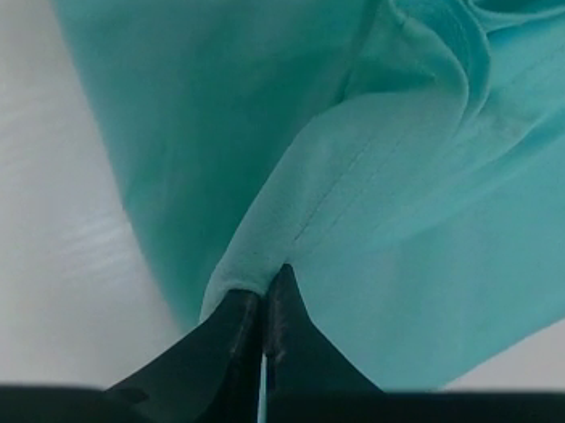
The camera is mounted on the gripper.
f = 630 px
Find the teal shirt and give the pixel. Not visible? Then just say 'NOT_FOUND'. (x=261, y=53)
What is the depth value of pixel (x=546, y=225)? Round it. Don't use digits. Twenty-eight centimetres.
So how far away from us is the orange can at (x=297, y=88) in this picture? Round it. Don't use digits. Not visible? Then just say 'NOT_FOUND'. NOT_FOUND
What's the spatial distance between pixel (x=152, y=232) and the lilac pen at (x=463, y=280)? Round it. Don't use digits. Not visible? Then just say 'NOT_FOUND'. NOT_FOUND
